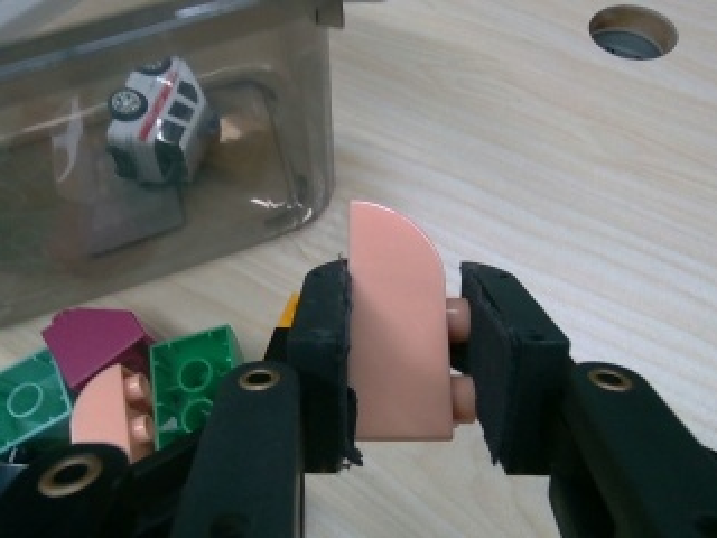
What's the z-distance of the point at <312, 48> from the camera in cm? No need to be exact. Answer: 15 cm
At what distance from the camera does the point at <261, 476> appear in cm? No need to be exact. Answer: 5 cm
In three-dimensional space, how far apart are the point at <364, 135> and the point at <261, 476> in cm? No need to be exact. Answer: 23 cm
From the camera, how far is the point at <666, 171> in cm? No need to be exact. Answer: 24 cm
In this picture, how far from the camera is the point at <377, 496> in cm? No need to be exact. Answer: 18 cm
